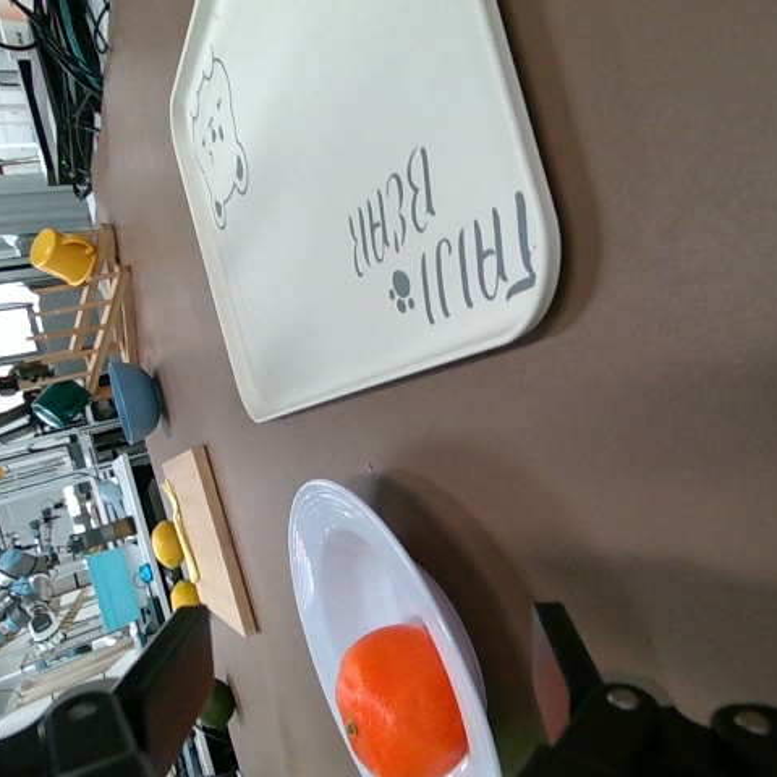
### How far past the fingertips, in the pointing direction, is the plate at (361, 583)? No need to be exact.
roughly 21 centimeters

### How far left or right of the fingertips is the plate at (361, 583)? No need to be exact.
left: 2 centimeters

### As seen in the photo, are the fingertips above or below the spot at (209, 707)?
above

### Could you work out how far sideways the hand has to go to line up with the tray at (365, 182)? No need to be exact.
left: 1 centimeter

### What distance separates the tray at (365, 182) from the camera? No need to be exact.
roughly 29 centimeters

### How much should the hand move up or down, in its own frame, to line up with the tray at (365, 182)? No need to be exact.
up: 14 centimeters

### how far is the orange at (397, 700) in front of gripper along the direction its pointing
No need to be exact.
roughly 12 centimeters

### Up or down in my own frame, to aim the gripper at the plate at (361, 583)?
down

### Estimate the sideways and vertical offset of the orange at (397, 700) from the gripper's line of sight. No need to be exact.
right: 0 centimeters; down: 10 centimeters

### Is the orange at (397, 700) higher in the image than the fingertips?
no

